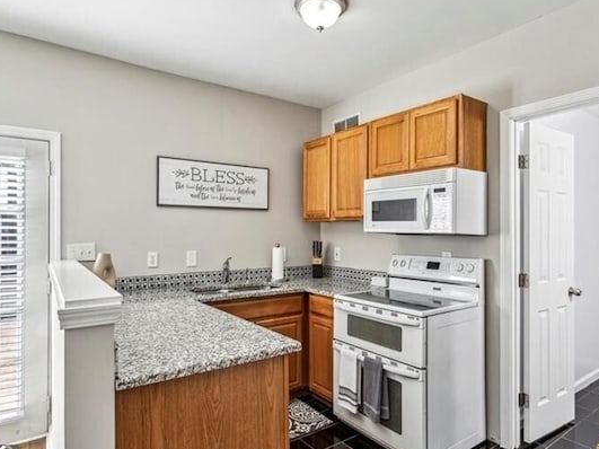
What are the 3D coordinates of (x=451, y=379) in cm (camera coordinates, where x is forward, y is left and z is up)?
(224, -92, -93)

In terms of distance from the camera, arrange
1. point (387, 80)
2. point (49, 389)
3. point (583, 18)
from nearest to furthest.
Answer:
1. point (583, 18)
2. point (49, 389)
3. point (387, 80)

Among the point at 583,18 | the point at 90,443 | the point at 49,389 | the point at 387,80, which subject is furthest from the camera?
the point at 387,80

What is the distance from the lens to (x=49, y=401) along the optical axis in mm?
2534

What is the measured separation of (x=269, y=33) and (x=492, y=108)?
5.11 feet

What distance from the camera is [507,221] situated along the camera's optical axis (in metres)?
2.40

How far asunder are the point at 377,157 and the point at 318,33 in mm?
1003

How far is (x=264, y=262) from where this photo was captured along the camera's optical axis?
3597 millimetres

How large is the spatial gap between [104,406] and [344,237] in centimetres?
288

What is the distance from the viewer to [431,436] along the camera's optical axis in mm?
2124

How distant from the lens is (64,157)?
8.75 ft

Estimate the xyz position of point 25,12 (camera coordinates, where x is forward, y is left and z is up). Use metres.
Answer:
(2.27, 1.60, 1.24)

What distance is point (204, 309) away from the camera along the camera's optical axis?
218 cm

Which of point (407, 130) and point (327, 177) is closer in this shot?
point (407, 130)

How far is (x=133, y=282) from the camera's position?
9.56ft

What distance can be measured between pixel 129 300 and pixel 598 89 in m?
3.06

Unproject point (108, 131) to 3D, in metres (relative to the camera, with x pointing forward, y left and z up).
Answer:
(2.85, 1.41, 0.69)

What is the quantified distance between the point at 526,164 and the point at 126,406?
8.44ft

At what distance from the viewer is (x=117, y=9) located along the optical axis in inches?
87.2

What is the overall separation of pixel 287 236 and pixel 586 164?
2.83m

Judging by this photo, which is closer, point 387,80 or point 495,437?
point 495,437

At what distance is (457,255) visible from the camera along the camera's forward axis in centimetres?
267

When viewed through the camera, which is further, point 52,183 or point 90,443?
point 52,183
